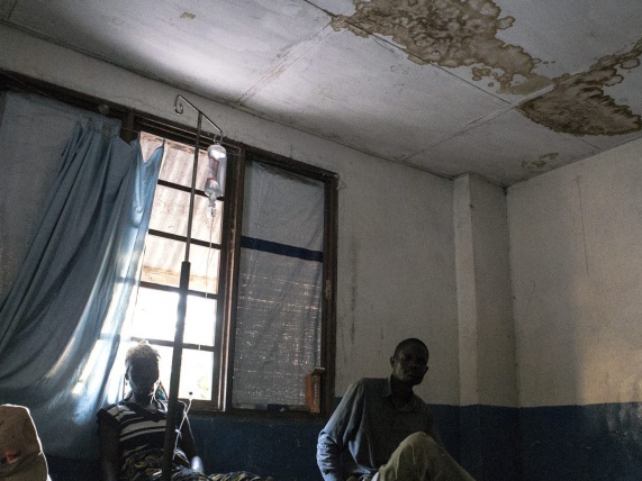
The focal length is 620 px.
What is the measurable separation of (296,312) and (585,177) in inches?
100

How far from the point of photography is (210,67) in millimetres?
3877

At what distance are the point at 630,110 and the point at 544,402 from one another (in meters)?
2.22

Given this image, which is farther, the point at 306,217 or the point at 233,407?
the point at 306,217

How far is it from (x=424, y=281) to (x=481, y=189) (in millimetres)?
1043

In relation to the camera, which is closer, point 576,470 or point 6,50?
point 6,50

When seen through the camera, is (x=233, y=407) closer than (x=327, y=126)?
Yes

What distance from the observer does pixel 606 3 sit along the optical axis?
3.29 m

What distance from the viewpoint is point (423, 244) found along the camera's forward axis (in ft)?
16.3

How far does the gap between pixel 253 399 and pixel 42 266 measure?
1472mm

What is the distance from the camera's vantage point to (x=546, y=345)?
4.81 meters

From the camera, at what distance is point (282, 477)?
3743mm

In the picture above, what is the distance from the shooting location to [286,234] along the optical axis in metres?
4.33

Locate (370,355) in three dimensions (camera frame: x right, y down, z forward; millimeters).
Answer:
(359, 836, 4423)

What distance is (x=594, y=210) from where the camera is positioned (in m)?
4.75

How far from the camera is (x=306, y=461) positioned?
12.7 ft

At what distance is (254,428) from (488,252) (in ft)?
8.30

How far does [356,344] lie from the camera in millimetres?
4380

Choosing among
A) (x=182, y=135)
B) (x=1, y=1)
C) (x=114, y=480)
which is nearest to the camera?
(x=114, y=480)

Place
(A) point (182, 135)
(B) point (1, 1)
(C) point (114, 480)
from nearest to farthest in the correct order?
(C) point (114, 480)
(B) point (1, 1)
(A) point (182, 135)

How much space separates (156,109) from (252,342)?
1.58 metres

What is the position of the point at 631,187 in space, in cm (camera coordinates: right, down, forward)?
(228, -39, 454)

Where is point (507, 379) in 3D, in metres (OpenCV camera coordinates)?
(1.50, 1.12, 4.87)
